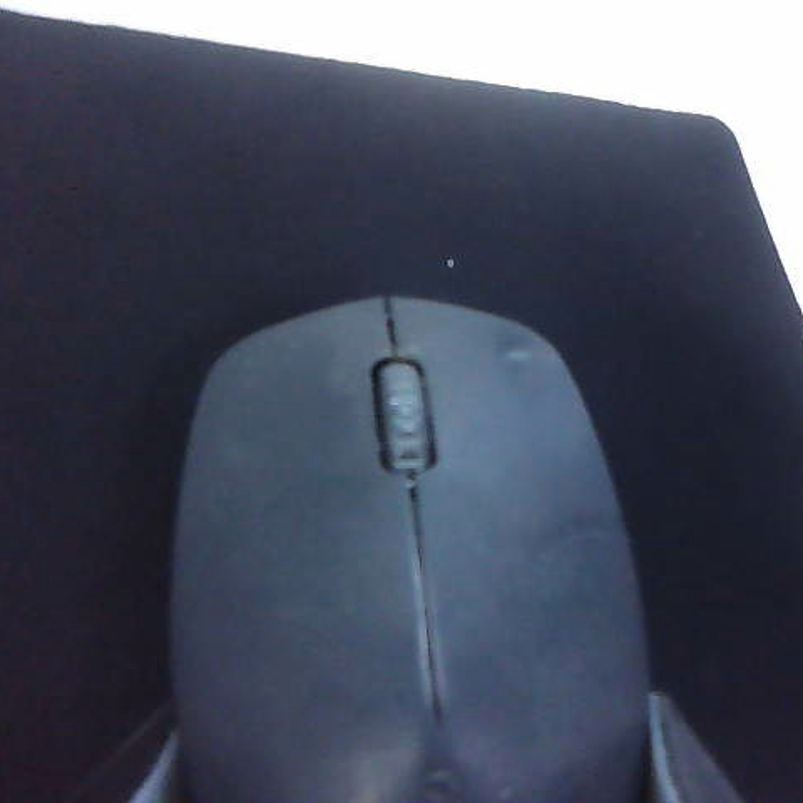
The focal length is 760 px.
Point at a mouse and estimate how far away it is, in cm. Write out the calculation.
Position in the image: (404, 571)
Endpoints: (174, 550), (629, 550)
Size in the image = 629 - 174 = 455 px
Physical size: about 6.0 cm
Distance from the camera = focal length * physical size / size in the image = 760 * 6.0 / 455 = 10.0 cm
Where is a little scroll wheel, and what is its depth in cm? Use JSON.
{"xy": [404, 414], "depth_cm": 10.3}
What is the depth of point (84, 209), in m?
0.13
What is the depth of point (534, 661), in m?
0.09
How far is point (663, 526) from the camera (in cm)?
15.1
